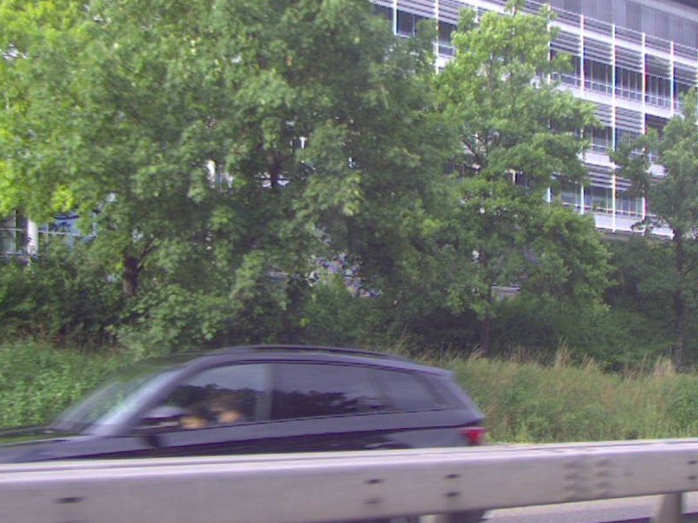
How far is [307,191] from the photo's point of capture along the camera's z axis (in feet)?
49.6

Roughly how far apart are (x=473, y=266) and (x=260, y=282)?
13.5 metres

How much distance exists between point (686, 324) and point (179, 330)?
2924 centimetres

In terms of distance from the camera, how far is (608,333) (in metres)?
33.2

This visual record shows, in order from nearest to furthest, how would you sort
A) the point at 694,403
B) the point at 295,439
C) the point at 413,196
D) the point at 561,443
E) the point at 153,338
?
the point at 295,439, the point at 561,443, the point at 413,196, the point at 153,338, the point at 694,403

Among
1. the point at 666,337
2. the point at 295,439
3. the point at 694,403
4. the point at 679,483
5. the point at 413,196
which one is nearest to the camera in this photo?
the point at 295,439

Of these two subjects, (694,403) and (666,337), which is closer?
(694,403)

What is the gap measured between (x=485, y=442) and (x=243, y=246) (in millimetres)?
12991

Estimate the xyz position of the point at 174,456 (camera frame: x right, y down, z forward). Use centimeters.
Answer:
(-56, 60, 264)

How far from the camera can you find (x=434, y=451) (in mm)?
2959

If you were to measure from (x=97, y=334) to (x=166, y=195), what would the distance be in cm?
819

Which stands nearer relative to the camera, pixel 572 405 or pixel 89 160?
pixel 89 160

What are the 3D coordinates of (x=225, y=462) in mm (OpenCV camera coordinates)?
(-404, 626, 2696)

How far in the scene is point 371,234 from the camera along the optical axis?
17958 millimetres

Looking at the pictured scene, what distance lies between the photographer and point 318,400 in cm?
638

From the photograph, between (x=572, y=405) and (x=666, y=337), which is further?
(x=666, y=337)

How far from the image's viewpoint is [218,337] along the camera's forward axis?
55.1ft

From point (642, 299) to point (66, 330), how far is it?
26547mm

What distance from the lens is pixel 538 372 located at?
77.8ft

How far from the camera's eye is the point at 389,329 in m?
29.6

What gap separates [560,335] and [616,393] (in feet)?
27.3

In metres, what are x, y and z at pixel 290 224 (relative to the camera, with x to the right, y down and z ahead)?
(-1.06, -0.62, 15.35)

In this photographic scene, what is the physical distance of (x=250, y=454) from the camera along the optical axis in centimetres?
278
